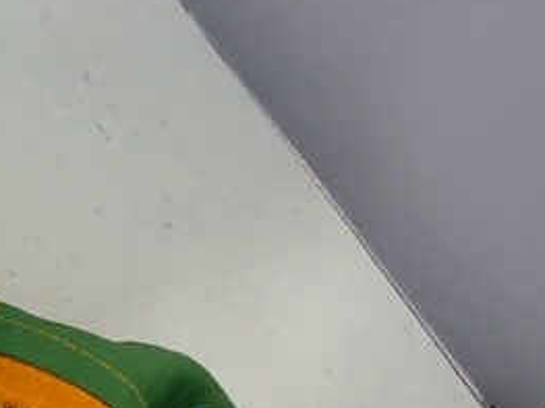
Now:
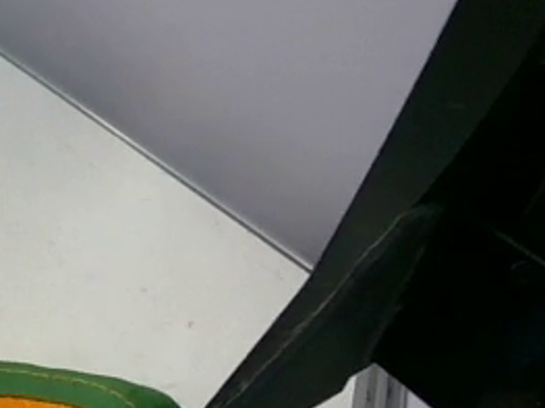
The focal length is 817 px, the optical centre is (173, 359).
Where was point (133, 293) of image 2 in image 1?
[318, 371]
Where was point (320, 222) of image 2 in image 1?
[506, 359]
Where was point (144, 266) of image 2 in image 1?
[333, 348]
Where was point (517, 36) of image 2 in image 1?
moved
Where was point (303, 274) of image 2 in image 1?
out of view
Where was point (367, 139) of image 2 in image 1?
out of view
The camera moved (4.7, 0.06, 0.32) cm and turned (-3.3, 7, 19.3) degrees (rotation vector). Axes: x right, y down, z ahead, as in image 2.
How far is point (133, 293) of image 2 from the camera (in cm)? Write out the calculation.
Match in image 1: (318, 371)
Lens distortion: small
Without the rotation = (318, 371) rotated by (3.3, -7, -19.3) degrees = (207, 293)
Disparity in x = 207 - 133 = 74 px
Pixels from centre = 207 - 173 = 34 px
Depth = (focal length * move right - pixels from centre * move ahead) / disparity = (817 * 4.7 - 34 * 0.32) / 74 = (3839.9 - 10.88) / 74 = 3829.02 / 74 = 51.7 cm
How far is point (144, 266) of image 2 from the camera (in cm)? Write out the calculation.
Match in image 1: (333, 348)
Lens distortion: small
Without the rotation = (333, 348) rotated by (3.3, -7, -19.3) degrees = (213, 267)
Disparity in x = 213 - 144 = 69 px
Pixels from centre = 213 - 173 = 40 px
Depth = (focal length * move right - pixels from centre * move ahead) / disparity = (817 * 4.7 - 40 * 0.32) / 69 = (3839.9 - 12.8) / 69 = 3827.1 / 69 = 55.5 cm
